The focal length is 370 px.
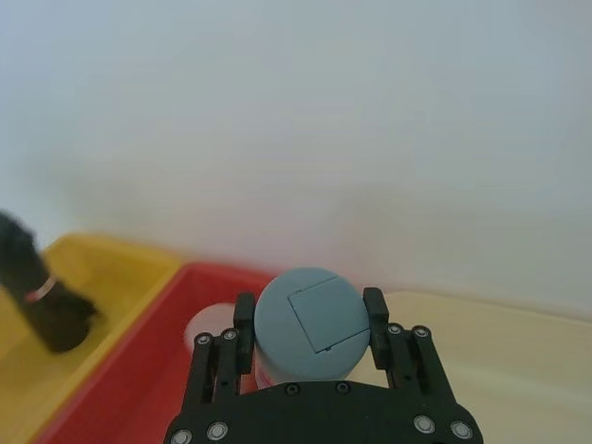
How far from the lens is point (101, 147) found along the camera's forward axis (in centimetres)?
36.9

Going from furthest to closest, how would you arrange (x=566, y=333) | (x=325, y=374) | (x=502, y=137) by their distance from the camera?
(x=566, y=333), (x=502, y=137), (x=325, y=374)

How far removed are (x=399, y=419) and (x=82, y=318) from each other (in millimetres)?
396

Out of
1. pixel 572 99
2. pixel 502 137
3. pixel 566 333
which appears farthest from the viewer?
pixel 566 333

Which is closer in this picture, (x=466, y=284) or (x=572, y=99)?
(x=572, y=99)

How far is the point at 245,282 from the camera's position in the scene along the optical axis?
367mm

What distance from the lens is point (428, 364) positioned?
137 mm

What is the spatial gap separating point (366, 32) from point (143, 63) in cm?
17.7

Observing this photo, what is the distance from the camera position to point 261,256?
1.282ft

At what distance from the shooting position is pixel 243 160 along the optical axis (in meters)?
0.321

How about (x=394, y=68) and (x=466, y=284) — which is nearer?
(x=394, y=68)

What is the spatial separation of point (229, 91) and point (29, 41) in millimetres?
189

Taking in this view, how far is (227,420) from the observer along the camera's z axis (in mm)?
105

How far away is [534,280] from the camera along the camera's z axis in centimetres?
29.5

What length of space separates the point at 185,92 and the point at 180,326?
231mm

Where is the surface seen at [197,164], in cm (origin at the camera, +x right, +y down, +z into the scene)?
(-9.0, -5.3, 34.1)

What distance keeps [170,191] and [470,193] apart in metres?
0.274

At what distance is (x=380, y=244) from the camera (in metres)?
0.328

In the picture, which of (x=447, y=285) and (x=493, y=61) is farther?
(x=447, y=285)

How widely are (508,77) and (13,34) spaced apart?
0.387 metres

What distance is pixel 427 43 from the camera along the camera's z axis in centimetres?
21.8

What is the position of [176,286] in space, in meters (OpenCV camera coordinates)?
(-0.118, 0.064, 0.368)

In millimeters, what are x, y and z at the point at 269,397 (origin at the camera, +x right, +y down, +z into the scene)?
(-8, 53, 112)
